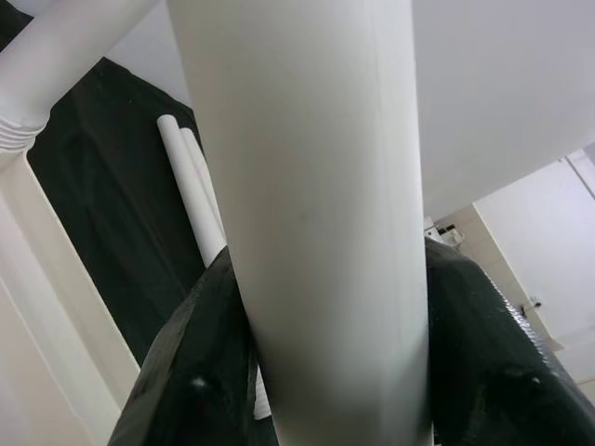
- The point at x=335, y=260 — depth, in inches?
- 2.2 inches.
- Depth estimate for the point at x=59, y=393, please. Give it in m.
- 0.214 metres.
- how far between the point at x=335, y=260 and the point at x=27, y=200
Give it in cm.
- 27.3 centimetres.
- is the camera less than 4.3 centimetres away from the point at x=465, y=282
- No.
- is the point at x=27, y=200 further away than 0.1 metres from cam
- Yes.
